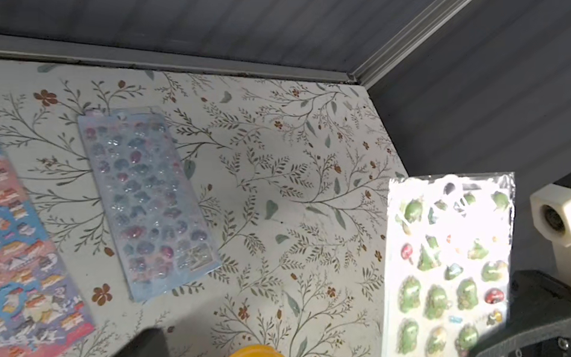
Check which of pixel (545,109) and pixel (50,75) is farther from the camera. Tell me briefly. Comparing how far pixel (545,109) and pixel (50,75) are from the camera, the farther is pixel (545,109).
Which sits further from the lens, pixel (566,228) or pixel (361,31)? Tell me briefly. Seen from the camera, of pixel (361,31) and pixel (566,228) the further one is pixel (361,31).
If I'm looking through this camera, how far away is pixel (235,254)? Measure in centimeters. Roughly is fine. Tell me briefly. Pixel (235,254) sits 51 centimeters from the camera.
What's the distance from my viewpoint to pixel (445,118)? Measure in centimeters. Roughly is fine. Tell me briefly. Pixel (445,118) sits 79 centimeters from the camera.
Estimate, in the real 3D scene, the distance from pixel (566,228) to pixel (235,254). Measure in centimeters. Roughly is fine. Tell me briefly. The 3D distance between pixel (566,228) and pixel (235,254) comes to 36 centimeters.
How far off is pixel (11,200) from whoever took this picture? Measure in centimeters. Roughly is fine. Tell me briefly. Pixel (11,200) sits 40 centimeters from the camera.
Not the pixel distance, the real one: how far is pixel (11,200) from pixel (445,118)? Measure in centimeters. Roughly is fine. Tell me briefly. The Euclidean distance from pixel (11,200) to pixel (445,118) measures 70 centimeters.
